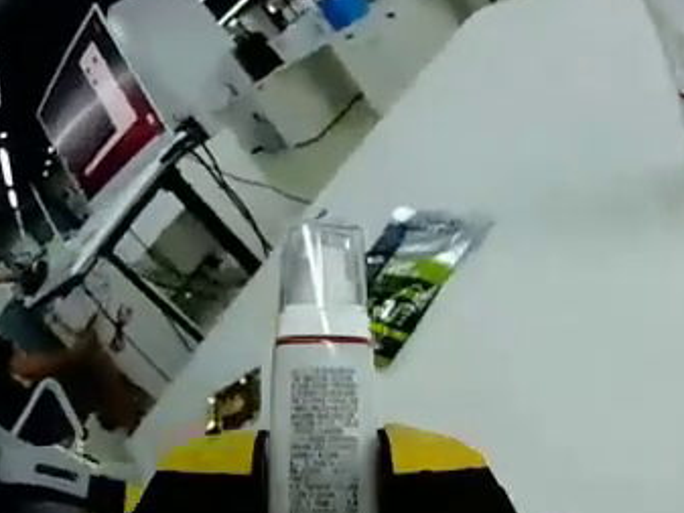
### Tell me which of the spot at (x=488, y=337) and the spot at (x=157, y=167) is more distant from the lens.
The spot at (x=157, y=167).

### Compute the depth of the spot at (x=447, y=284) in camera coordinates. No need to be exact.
315 mm.

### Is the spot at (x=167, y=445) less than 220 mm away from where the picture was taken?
No.

